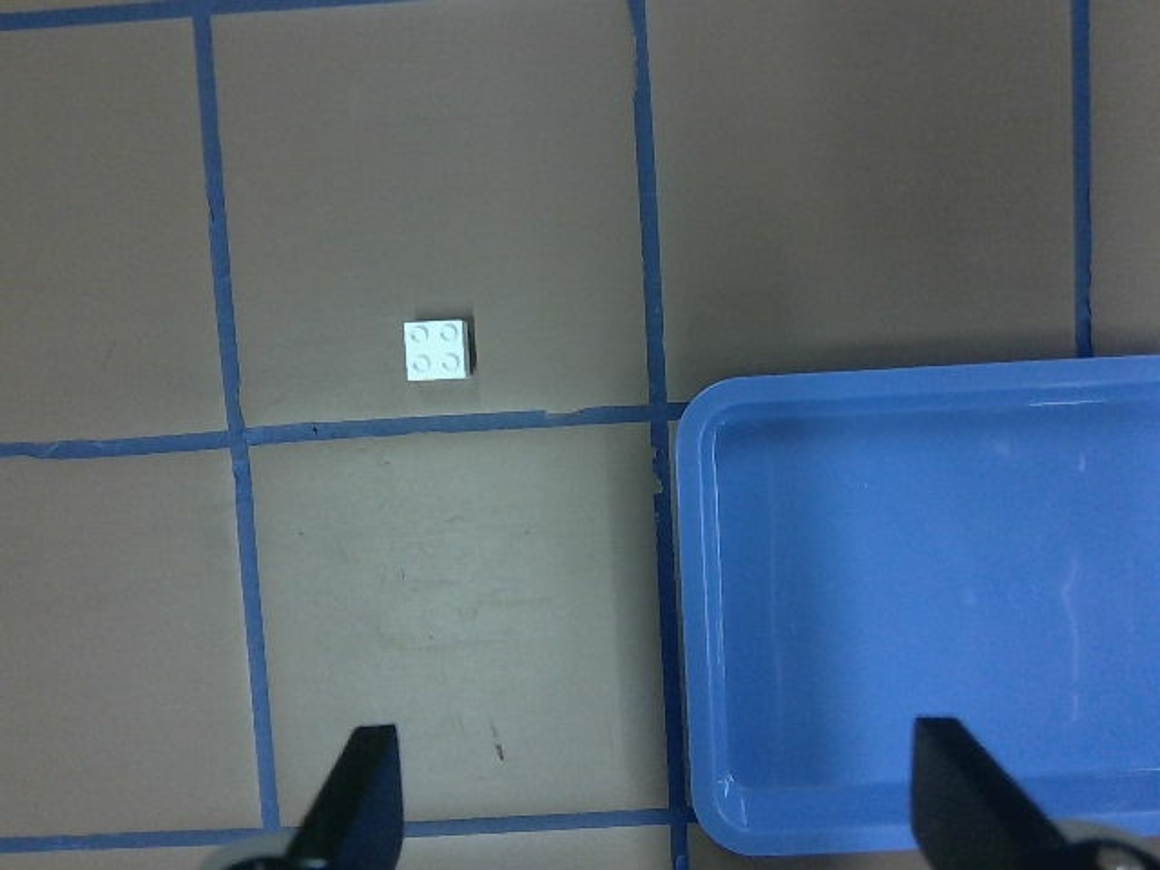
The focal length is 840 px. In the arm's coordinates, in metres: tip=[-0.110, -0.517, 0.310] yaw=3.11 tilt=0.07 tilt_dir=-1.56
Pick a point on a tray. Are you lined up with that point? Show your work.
Tray: at (925, 600)
Going straight down, the gripper lands at: (613, 514)
Offset right in the image ≈ 0.178 m
Offset up in the image ≈ -0.052 m
Image right, in the arm's axes = (cos(yaw), sin(yaw)) = (cos(3.11), sin(3.11)) = (-1.000, 0.032)
Image up, in the arm's axes = (-sin(yaw), cos(yaw)) = (-0.032, -1.000)
Move = offset right × image right + offset up × image up = 0.178 × (-1.000, 0.032) + (-0.052) × (-0.032, -1.000) = (-0.176, 0.058) m
New position = tip + move = (-0.110, -0.517) + (-0.176, 0.058) = (-0.286, -0.459) m
Distance to move = √((-0.176)² + 0.058²) = 0.185 m
Lined up (within 0.02 m)? 0.185 ≥ 0.02, so no
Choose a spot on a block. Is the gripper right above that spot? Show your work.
Block: at (439, 348)
Going straight down, the gripper lands at: (613, 514)
Offset right in the image ≈ -0.096 m
Offset up in the image ≈ 0.096 m
Image right, in the arm's axes = (cos(yaw), sin(yaw)) = (cos(3.11), sin(3.11)) = (-1.000, 0.032)
Image up, in the arm's axes = (-sin(yaw), cos(yaw)) = (-0.032, -1.000)
Move = offset right × image right + offset up × image up = -0.096 × (-1.000, 0.032) + 0.096 × (-0.032, -1.000) = (0.093, -0.099) m
New position = tip + move = (-0.110, -0.517) + (0.093, -0.099) = (-0.017, -0.616) m
Distance to move = √(0.093² + (-0.099)²) = 0.136 m
Lined up (within 0.02 m)? 0.136 ≥ 0.02, so no
